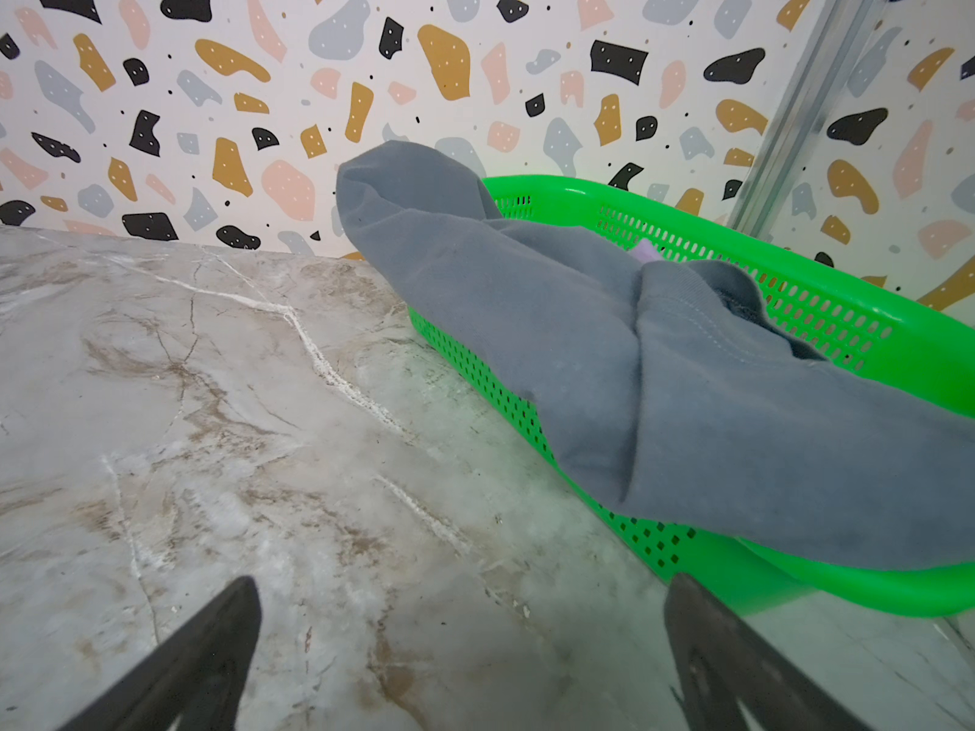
1. To turn away from the bright green basket located at (905, 346), should the wrist camera pan right or left?
left
2. Would swinging the camera right bring the bright green basket located at (905, 346) closer to the middle of the image?
yes
3. If this picture were projected onto a translucent screen, which side would the grey cloth located at (706, 424) be on for someone watching from behind it: right or left?
left
